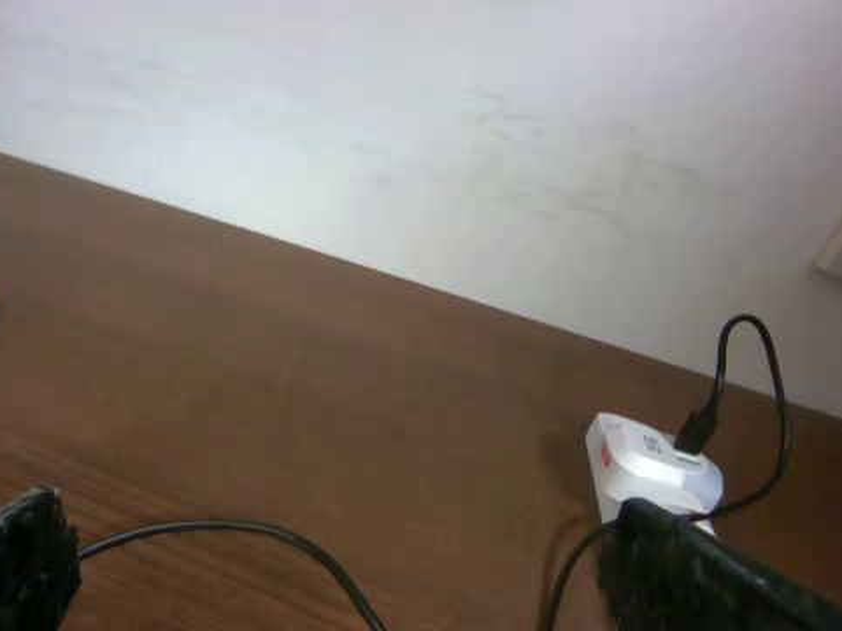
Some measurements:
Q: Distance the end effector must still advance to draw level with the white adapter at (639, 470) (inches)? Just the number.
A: 7.8
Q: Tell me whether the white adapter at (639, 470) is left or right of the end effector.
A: right
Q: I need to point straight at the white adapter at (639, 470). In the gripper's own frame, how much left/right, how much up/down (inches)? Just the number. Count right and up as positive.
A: 6.9, -6.0
